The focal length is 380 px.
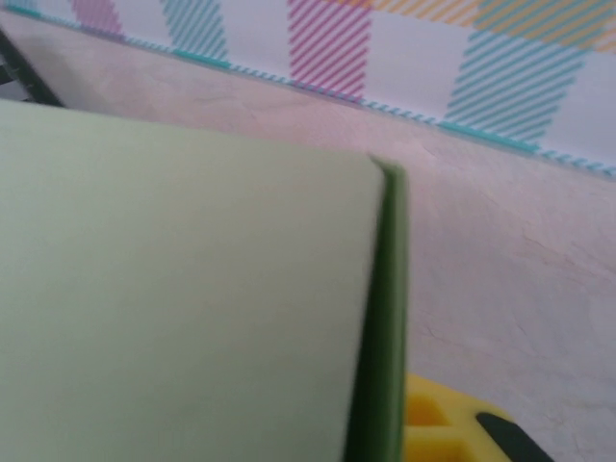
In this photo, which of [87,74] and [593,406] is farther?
[87,74]

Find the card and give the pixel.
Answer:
(183, 289)

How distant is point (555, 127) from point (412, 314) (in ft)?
0.754

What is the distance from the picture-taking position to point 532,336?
22.3cm

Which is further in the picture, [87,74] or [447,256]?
[87,74]

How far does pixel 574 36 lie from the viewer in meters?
0.280

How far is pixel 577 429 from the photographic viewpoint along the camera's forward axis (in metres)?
0.192

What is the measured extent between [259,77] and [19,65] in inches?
9.30

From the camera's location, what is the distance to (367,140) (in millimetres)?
342

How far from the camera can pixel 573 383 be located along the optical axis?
0.676 ft

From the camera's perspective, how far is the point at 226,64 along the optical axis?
45.4cm

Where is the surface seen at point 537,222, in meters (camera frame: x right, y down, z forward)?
(0.174, -0.007, 0.278)

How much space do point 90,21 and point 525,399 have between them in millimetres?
647

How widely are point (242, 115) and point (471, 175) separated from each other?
0.218 metres

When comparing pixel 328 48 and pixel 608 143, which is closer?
pixel 608 143

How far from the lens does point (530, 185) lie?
0.995ft

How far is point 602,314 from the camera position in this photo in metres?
0.231

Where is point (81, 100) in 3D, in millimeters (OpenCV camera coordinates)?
(-234, -139, 394)
